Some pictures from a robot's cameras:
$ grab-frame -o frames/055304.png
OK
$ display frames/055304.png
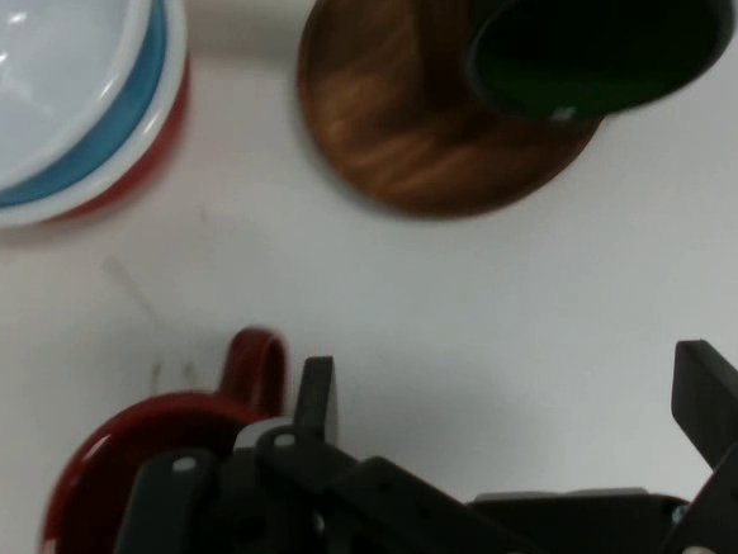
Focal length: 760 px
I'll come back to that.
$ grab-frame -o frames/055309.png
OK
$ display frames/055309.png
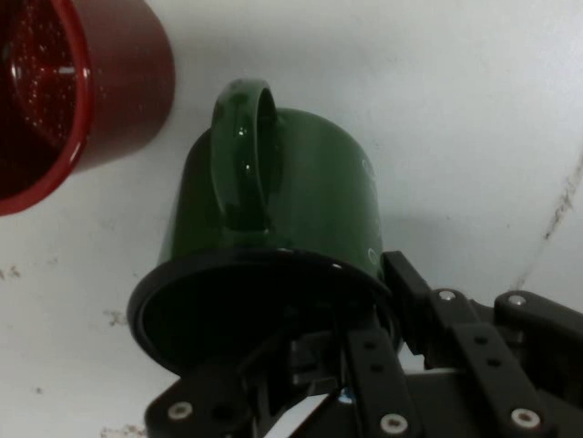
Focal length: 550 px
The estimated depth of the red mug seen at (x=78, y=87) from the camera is 0.175 m.
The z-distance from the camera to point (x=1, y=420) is 0.332 m.
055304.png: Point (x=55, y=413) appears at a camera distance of 0.355 m.
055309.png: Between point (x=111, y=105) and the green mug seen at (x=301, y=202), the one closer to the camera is the green mug seen at (x=301, y=202).
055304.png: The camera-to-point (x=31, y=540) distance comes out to 0.346 m.
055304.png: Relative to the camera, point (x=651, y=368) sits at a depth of 0.330 m.
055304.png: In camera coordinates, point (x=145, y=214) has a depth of 0.368 m.
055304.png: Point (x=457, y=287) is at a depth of 0.346 m.
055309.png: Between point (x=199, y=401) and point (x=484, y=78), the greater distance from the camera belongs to point (x=484, y=78).
